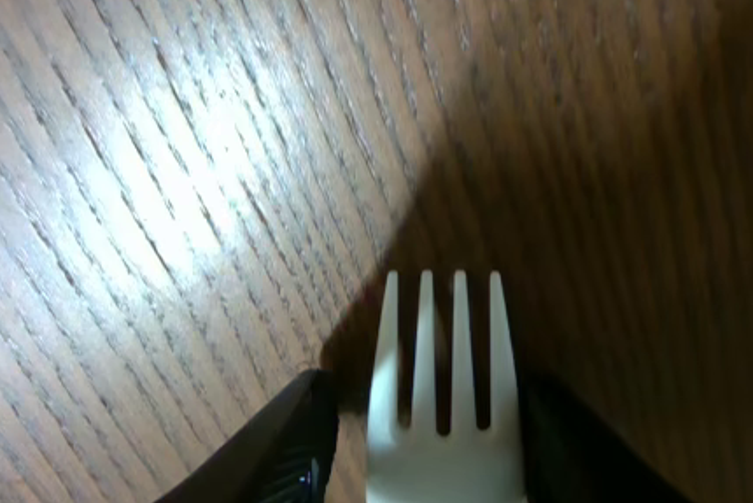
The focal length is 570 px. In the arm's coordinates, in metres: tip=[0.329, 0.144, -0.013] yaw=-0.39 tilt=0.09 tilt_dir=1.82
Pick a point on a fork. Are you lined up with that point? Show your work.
Fork: pixel (435, 472)
Going straight down, the gripper lands at: (414, 400)
Offset right in the picture ≈ 0.004 m
Offset up in the picture ≈ 0.001 m
Picture right, in the arm's axes = (cos(yaw), sin(yaw)) = (cos(-0.39), sin(-0.39)) = (0.925, -0.380)
Picture up, in the arm's axes = (-sin(yaw), cos(yaw)) = (0.380, 0.925)
Move = offset right × picture right + offset up × picture up = 0.004 × (0.925, -0.380) + 0.001 × (0.380, 0.925) = (0.004, -0.001) m
Goal = tip + move = (0.329, 0.144) + (0.004, -0.001) = (0.333, 0.143) m
Distance to move = √(0.004² + (-0.001)²) = 0.004 m
Lined up (within 0.02 m)? 0.004 < 0.02, so yes
